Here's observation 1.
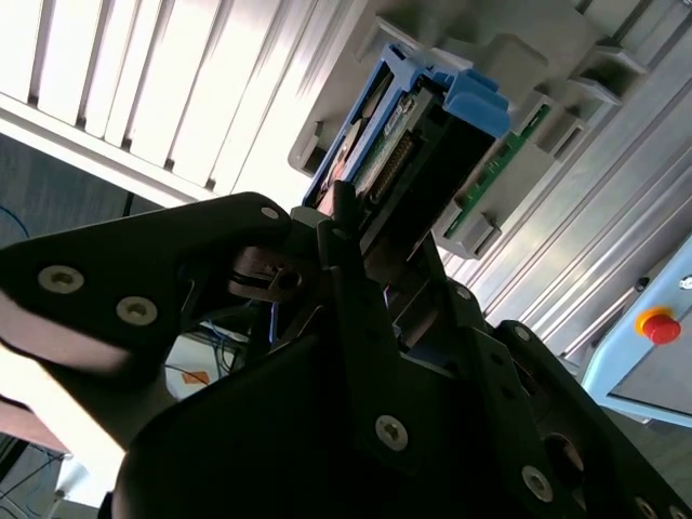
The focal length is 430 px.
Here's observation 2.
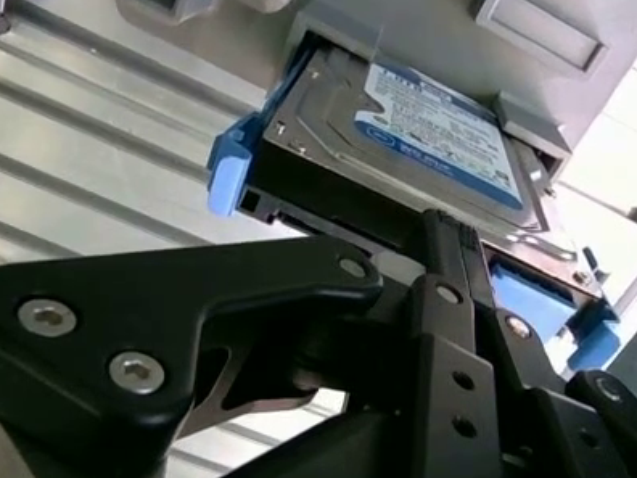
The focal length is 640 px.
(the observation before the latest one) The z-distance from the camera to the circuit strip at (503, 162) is 353 mm.
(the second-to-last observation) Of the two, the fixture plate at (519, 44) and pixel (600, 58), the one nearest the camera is the fixture plate at (519, 44).
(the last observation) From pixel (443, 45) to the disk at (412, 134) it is 98 mm.
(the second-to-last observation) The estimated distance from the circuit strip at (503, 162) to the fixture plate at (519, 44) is 156 mm.
